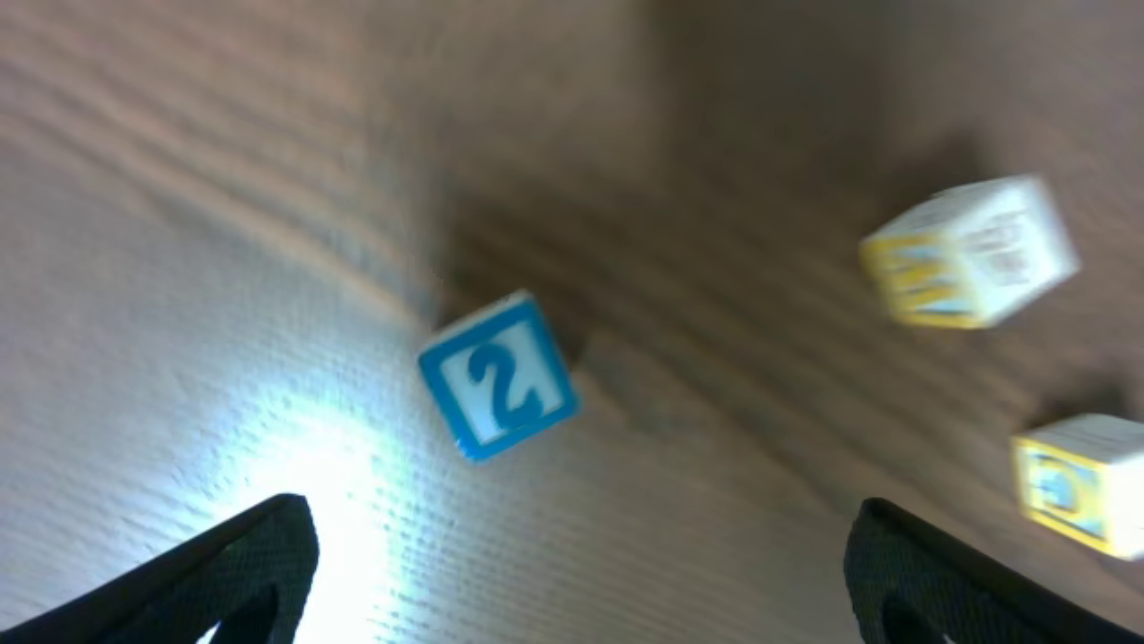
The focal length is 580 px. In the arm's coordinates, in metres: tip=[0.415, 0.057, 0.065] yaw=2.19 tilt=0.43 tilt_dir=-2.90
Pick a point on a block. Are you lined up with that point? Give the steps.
Block: pixel (494, 372)
Spot straight below the gripper: (531, 423)
Gap right in the picture ≈ -0.012 m
Gap up in the picture ≈ 0.020 m
Picture right, in the arm's axes = (cos(yaw), sin(yaw)) = (cos(2.19), sin(2.19)) = (-0.580, 0.814)
Picture up, in the arm's axes = (-sin(yaw), cos(yaw)) = (-0.814, -0.580)
Move = gap right · picture right + gap up · picture up = -0.012 · (-0.580, 0.814) + 0.020 · (-0.814, -0.580) = (-0.009, -0.021) m
Goal = tip + move = (0.415, 0.057) + (-0.009, -0.021) = (0.406, 0.036) m
Distance to move = √((-0.009)² + (-0.021)²) = 0.023 m
Lined up (within 0.02 m)? 0.023 ≥ 0.02, so no
